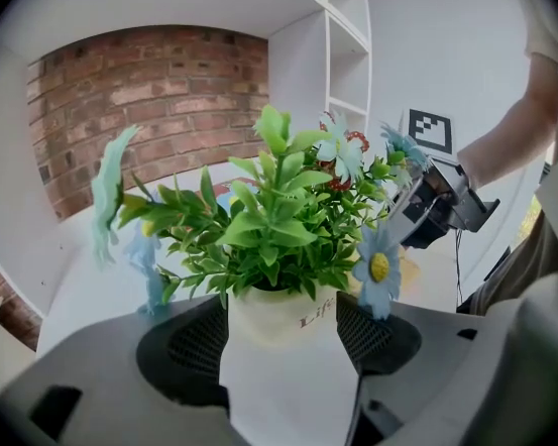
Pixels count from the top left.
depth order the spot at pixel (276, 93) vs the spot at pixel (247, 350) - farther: The spot at pixel (276, 93).
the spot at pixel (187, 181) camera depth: 38.4 centimeters.
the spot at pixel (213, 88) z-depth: 37.3 centimeters.
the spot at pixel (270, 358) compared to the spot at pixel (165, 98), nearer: The spot at pixel (270, 358).
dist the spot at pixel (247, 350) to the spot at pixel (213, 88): 63.9 centimeters.
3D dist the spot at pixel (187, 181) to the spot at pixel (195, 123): 19.7 centimeters.
